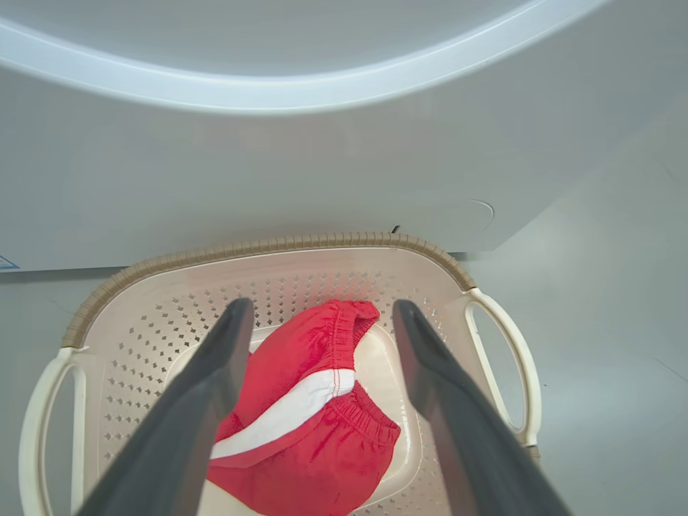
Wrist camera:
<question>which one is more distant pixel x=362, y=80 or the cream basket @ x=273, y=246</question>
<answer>cream basket @ x=273, y=246</answer>
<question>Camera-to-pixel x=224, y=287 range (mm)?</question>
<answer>267</answer>
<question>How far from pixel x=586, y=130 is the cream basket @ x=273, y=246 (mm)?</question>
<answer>240</answer>
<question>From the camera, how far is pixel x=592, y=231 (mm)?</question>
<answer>492</answer>
